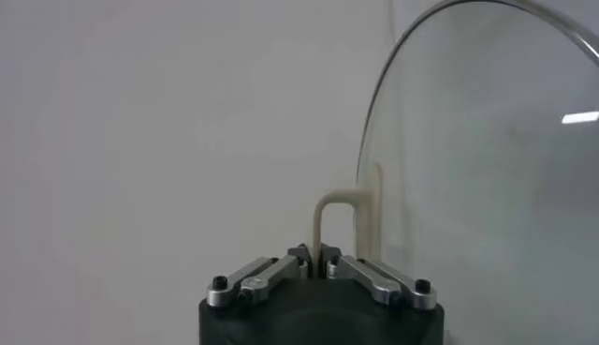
[request] What's the 3D distance the spot at (61, 180) to the spot at (136, 58)? Use meters. A rough figure will do. Digits only.
[reply] 0.26
[request] What distance separates the spot at (165, 331) from the camera? Use meters. A rough figure will do. Digits only.
[reply] 0.58
[request] Looking at this photo, what's the depth of the spot at (61, 180)? Use meters. A rough figure will do. Digits only.
[reply] 0.56
[request] Say how far the spot at (293, 243) is from the spot at (165, 331). Use meters. A rough figure will do. Digits only.
[reply] 0.30
[request] What distance is the spot at (199, 28) from the camera at? Use meters. A rough figure will do. Digits only.
[reply] 0.52
[request] Judging from the image, how far is the spot at (157, 278) from the spot at (199, 28)? Use meters. A rough figure will do. Digits only.
[reply] 0.46
[request] depth of the spot at (157, 278)
Use meters. A rough figure will do. Digits only.
[reply] 0.57
